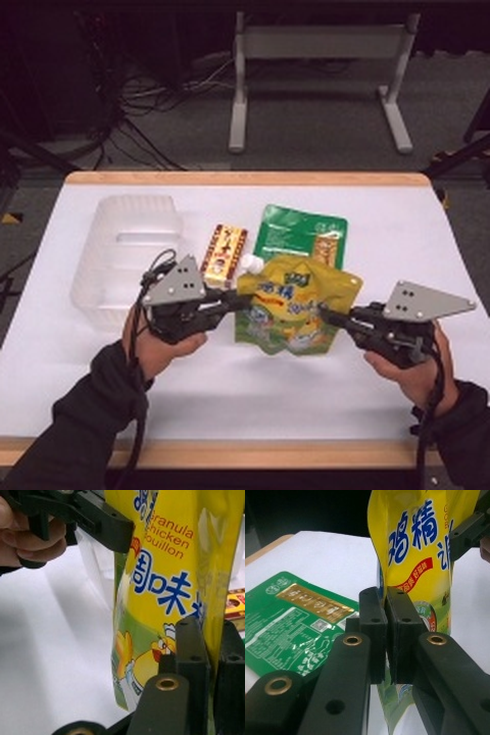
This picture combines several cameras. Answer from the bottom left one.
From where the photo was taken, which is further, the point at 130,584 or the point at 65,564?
the point at 65,564

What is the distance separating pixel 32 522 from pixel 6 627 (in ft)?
0.598

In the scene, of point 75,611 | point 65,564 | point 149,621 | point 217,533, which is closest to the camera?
point 217,533

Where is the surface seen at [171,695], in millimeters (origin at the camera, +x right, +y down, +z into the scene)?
(12, 20, 64)

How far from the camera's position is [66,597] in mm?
406

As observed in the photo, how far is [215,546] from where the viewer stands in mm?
79

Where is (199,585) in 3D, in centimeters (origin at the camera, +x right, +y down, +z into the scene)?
(3.2, -1.1, 11.2)

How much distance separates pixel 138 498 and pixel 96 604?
238 millimetres

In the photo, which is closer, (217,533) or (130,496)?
(217,533)

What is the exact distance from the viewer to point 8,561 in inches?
11.11

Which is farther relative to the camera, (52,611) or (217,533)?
(52,611)

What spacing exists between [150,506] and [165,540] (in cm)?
1.9

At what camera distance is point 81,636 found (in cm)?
33.3

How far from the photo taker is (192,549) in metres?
0.117

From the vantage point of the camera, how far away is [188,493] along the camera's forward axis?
0.106m

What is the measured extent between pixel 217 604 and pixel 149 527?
63 mm

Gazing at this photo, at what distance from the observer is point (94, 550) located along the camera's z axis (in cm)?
33.4

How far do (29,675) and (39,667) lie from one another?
13 millimetres

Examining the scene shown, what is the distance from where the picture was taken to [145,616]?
156 mm

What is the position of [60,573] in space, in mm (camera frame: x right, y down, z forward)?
(-95, -62, 468)

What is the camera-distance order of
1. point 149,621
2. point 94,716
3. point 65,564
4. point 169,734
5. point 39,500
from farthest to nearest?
point 65,564
point 94,716
point 39,500
point 149,621
point 169,734

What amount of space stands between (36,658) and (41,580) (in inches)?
6.90

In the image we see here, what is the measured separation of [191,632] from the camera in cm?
9.4
